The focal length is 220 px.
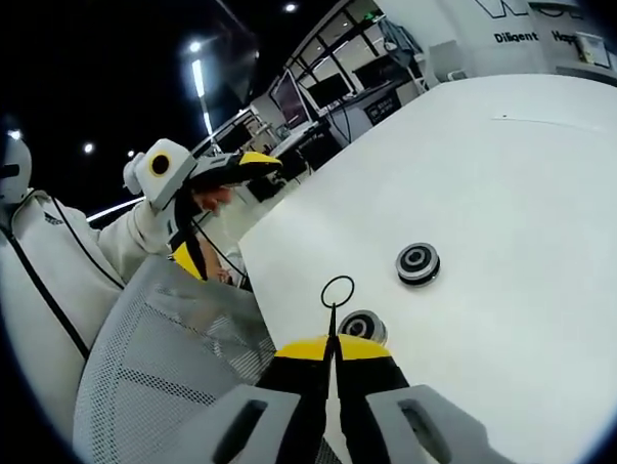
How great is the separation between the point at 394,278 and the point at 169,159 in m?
0.288

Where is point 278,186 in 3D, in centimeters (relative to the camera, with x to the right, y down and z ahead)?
(-55.3, -82.9, 392.8)

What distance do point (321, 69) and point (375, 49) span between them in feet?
5.156

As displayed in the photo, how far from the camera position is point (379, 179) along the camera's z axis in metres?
0.381

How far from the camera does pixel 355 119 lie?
195.2cm

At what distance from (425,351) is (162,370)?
0.249 meters

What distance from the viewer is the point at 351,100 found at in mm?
2034

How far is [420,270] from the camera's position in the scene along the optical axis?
0.172 m

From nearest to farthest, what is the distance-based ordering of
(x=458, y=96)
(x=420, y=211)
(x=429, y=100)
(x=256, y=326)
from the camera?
1. (x=420, y=211)
2. (x=256, y=326)
3. (x=458, y=96)
4. (x=429, y=100)

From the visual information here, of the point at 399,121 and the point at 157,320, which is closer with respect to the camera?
the point at 157,320

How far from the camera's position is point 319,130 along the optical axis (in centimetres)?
80.9

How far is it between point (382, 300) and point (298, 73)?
5.667 m

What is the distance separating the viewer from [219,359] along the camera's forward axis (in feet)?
0.687

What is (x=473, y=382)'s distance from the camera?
88 millimetres

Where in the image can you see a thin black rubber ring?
(338,291)

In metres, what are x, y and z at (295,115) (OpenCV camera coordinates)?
(-0.064, -0.493, 0.824)

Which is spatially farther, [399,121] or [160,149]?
[399,121]

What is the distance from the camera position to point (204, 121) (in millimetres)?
4449
